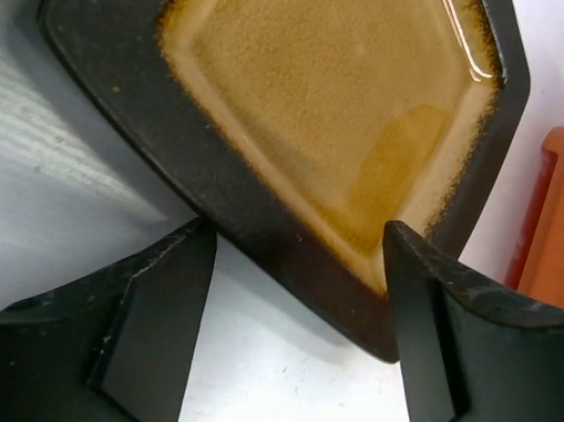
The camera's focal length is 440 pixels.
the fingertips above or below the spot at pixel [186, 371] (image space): Above.
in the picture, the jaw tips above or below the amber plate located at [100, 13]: Below.
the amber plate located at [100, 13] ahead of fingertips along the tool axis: 0.6in.
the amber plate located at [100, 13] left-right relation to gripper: Left.
